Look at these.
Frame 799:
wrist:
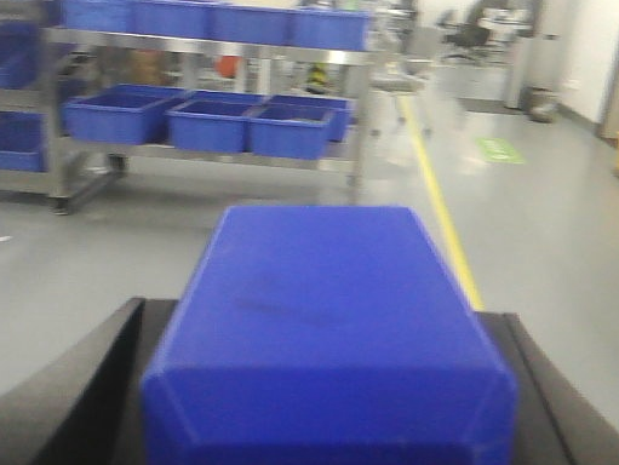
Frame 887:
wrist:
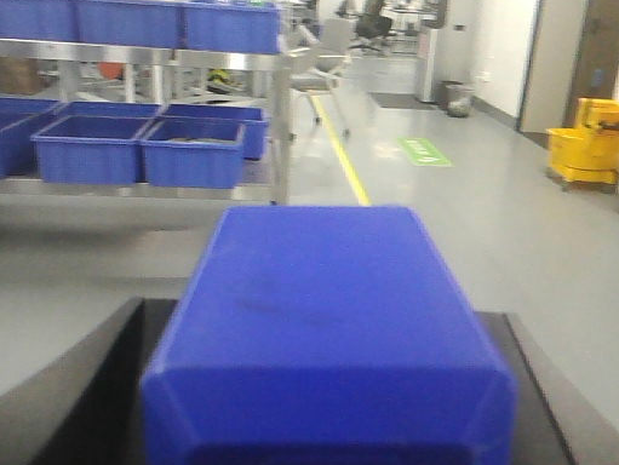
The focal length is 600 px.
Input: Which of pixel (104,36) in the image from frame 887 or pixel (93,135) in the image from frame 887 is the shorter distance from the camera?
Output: Pixel (104,36) in the image from frame 887 is closest.
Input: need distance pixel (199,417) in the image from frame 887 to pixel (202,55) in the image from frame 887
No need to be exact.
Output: My estimate is 1.68 m.
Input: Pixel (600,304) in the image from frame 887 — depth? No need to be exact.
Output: Somewhere near 2.33 m.
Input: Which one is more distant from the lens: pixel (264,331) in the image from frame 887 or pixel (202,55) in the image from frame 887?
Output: It would be pixel (202,55) in the image from frame 887.
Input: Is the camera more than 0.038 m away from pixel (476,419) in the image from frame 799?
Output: Yes
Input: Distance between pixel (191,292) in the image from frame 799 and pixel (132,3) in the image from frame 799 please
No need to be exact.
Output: About 2.27 m.
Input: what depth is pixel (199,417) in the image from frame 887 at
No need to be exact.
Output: Looks like 0.07 m.
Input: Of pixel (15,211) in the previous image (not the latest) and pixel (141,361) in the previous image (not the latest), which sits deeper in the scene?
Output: Farther: pixel (15,211) in the previous image (not the latest)
